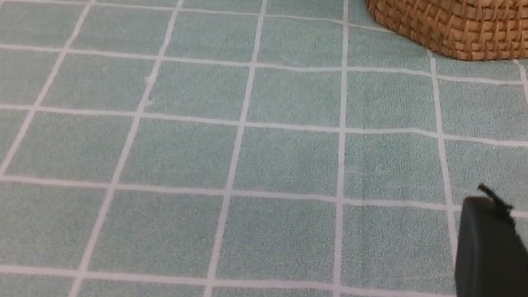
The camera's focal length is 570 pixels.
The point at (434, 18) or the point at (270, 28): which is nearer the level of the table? The point at (270, 28).
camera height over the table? Roughly 20.5 cm.
